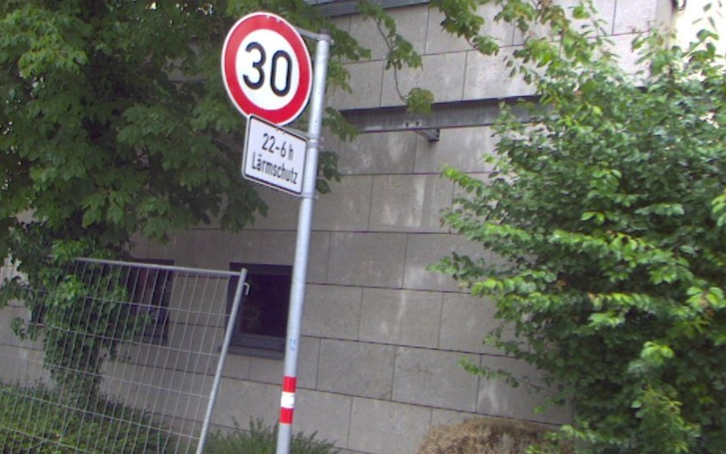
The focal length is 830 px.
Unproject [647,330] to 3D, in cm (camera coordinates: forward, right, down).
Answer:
(513, 163, 60)

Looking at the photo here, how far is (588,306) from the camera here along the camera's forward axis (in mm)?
5154

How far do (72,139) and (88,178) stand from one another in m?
0.32

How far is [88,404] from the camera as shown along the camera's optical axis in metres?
7.16

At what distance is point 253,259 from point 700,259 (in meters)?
4.73

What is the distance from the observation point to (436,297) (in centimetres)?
766

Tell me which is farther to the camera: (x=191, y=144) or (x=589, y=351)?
(x=191, y=144)

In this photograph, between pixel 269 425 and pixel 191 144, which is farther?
pixel 269 425

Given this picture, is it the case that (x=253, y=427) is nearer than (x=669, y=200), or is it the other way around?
(x=669, y=200)

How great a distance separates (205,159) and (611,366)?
3.35m

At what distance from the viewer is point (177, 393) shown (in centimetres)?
881

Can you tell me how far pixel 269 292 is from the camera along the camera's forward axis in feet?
33.9

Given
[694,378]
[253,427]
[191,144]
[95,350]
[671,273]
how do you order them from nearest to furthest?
[671,273], [694,378], [191,144], [95,350], [253,427]

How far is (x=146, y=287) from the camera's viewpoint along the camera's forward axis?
34.4 feet

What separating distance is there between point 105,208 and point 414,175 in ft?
9.30

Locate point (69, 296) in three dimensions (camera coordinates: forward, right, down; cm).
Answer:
(658, -242, 52)

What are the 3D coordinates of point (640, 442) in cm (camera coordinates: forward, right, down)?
(509, 162, 123)

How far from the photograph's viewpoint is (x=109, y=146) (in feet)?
23.2

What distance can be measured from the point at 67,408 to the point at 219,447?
142 centimetres

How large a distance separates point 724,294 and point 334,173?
3.58 m

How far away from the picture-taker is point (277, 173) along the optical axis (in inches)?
184

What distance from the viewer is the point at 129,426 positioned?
291 inches

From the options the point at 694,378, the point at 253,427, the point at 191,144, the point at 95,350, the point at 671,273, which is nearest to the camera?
the point at 671,273
